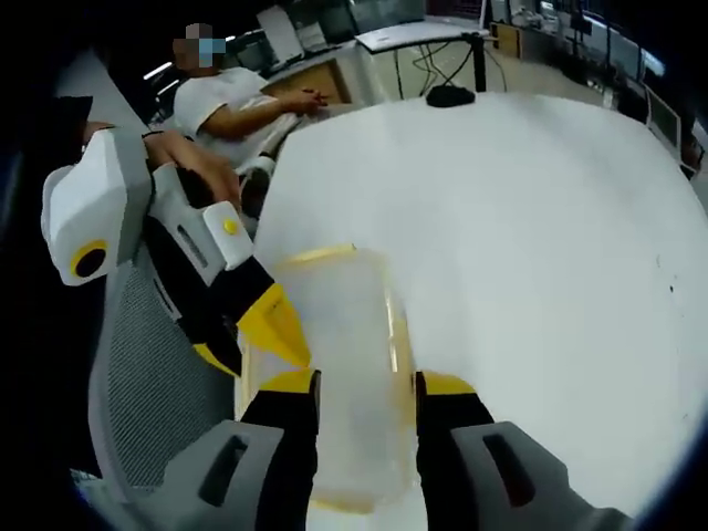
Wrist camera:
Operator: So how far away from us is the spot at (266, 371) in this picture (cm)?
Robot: Roughly 21.1 cm from the viewpoint.
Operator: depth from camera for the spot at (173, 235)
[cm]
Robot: I'd estimate 8.9 cm.
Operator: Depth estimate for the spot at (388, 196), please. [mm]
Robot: Its depth is about 270 mm.
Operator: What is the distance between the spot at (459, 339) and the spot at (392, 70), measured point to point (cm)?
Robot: Close to 233.9 cm.
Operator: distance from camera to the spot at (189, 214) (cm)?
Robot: Looks like 8.3 cm.
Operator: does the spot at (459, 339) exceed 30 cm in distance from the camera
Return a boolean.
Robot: false
